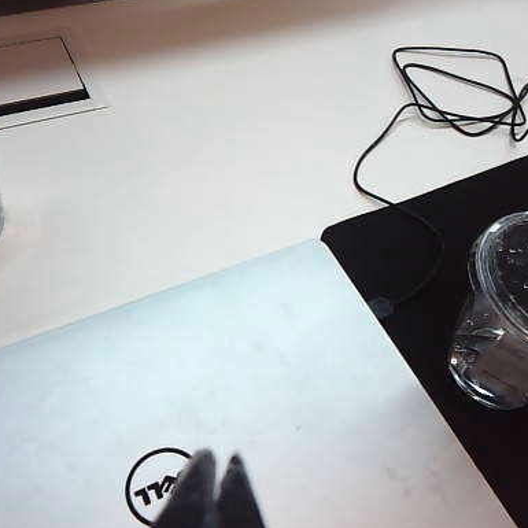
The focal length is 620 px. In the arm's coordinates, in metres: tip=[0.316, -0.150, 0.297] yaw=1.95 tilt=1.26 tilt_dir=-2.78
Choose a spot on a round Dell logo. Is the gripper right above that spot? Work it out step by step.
Round Dell logo: at (159, 490)
Spot straight below the gripper: below the image
Gap right in the image: about -0.037 m
Gap up in the image: about 0.087 m
Image right, in the arm's axes = (cos(yaw), sin(yaw)) = (cos(1.95), sin(1.95)) = (-0.370, 0.929)
Image up, in the arm's axes = (-sin(yaw), cos(yaw)) = (-0.929, -0.370)
Move = gap right * image right + gap up * image up = -0.037 * (-0.370, 0.929) + 0.087 * (-0.929, -0.370) = (-0.067, -0.067) m
New position = tip + move = (0.316, -0.150) + (-0.067, -0.067) = (0.249, -0.217) m
Distance to move = sqrt((-0.067)^2 + (-0.067)^2) = 0.095 m
Lined up (within 0.02 m)? 0.095 >= 0.02, so no
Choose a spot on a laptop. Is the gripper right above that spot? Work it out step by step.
Laptop: at (146, 406)
Spot straight below the gripper: below the image
Gap right in the image: about -0.051 m
Gap up in the image: about 0.132 m
Image right, in the arm's axes = (cos(yaw), sin(yaw)) = (cos(1.95), sin(1.95)) = (-0.370, 0.929)
Image up, in the arm's axes = (-sin(yaw), cos(yaw)) = (-0.929, -0.370)
Move = gap right * image right + gap up * image up = -0.051 * (-0.370, 0.929) + 0.132 * (-0.929, -0.370) = (-0.104, -0.096) m
New position = tip + move = (0.316, -0.150) + (-0.104, -0.096) = (0.212, -0.246) m
Distance to move = sqrt((-0.104)^2 + (-0.096)^2) = 0.142 m
Lined up (within 0.02 m)? 0.142 >= 0.02, so no
